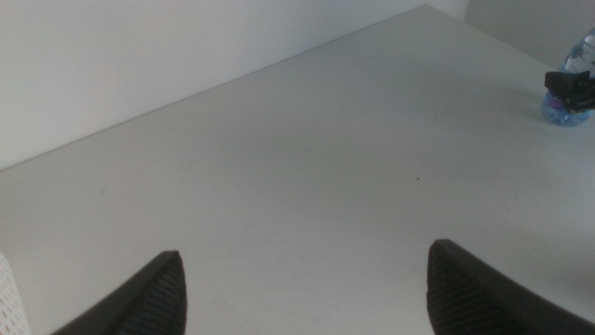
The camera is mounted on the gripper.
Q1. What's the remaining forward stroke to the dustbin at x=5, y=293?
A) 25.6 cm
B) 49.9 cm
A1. A

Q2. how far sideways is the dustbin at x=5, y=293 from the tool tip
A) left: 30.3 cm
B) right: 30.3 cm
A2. A

